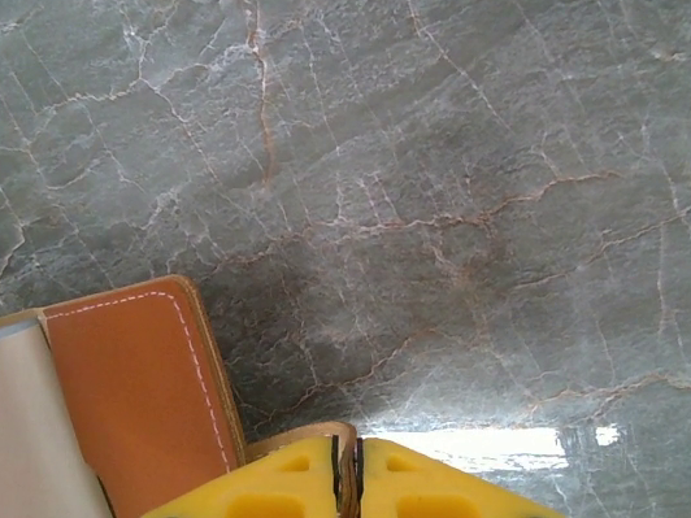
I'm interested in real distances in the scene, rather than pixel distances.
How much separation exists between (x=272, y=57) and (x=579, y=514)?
0.457 ft

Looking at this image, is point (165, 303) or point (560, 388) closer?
point (165, 303)

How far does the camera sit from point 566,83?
0.372ft

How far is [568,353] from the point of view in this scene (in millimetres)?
122

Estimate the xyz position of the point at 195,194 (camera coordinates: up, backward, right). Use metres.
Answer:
(0.017, -0.135, -0.040)

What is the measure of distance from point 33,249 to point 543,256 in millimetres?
141

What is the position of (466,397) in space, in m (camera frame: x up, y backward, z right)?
(-0.036, -0.129, 0.031)

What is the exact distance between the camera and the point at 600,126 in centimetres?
11.3

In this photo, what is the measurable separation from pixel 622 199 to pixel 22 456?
5.39 inches

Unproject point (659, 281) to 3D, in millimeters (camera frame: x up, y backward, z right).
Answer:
(-5, -115, 72)

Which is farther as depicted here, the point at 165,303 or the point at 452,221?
the point at 452,221

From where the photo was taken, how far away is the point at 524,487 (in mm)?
129

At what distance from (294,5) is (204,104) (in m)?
0.033

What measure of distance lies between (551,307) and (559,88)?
0.165 ft

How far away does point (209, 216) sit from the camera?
135 mm

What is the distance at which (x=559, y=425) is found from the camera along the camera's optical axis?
0.409 feet

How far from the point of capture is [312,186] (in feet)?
0.422

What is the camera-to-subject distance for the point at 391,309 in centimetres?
12.9

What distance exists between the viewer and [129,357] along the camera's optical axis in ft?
0.332

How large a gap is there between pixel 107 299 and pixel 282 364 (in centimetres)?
5.2
